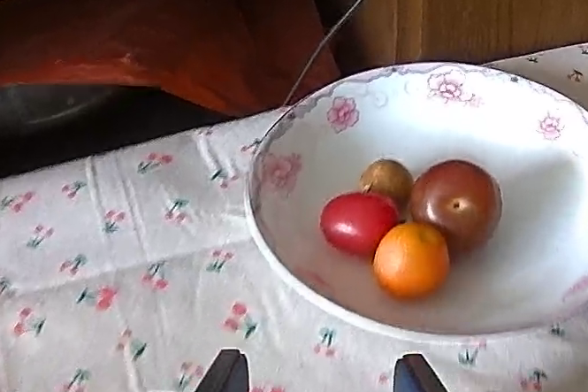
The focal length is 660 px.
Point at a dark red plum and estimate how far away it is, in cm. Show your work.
Position in the image: (456, 200)
Opposite edges: (423, 173), (492, 232)
Size in pixels = sqrt((492 - 423)**2 + (232 - 173)**2) = 91 px
Actual size ~ 3.6 cm
Depth = focal length * actual size / size in pixels = 660 * 3.6 / 91 = 26.1 cm
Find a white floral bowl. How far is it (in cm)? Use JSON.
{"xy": [583, 149], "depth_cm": 29.6}
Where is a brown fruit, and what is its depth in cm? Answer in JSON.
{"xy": [385, 180], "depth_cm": 28.5}
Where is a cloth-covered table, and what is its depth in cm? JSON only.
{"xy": [8, 273], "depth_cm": 28.1}
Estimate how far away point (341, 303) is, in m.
0.24
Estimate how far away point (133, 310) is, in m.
0.27
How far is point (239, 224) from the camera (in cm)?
30.2
